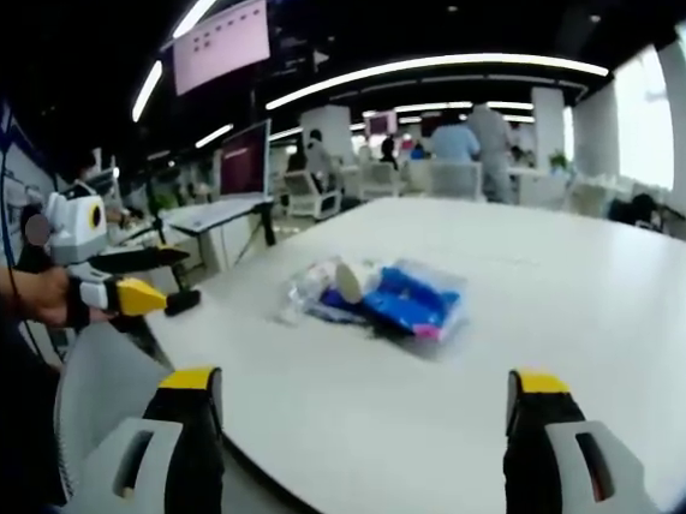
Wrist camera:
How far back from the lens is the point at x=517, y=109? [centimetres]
Approx. 402.7 cm
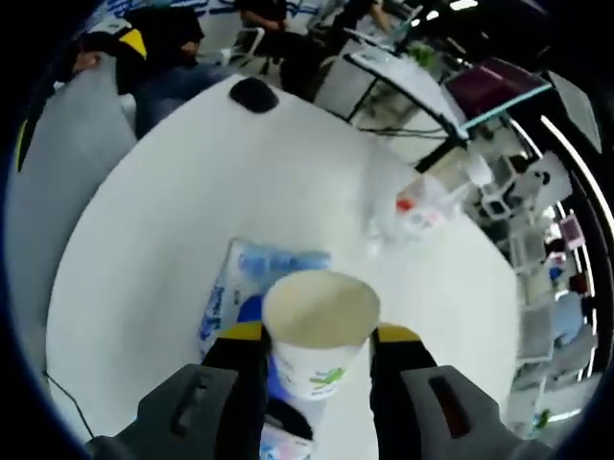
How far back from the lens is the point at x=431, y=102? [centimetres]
Approx. 27.6 cm
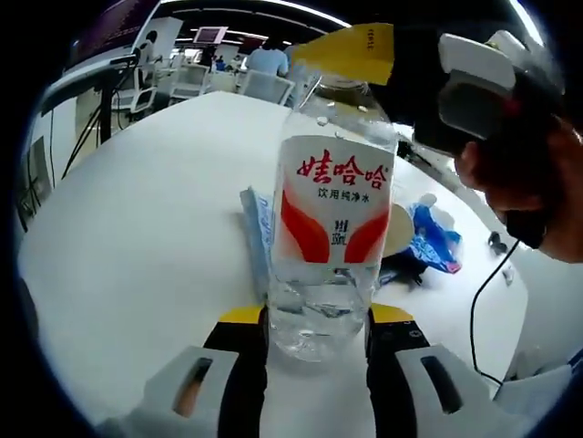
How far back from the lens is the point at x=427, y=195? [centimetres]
Approx. 20.9 cm
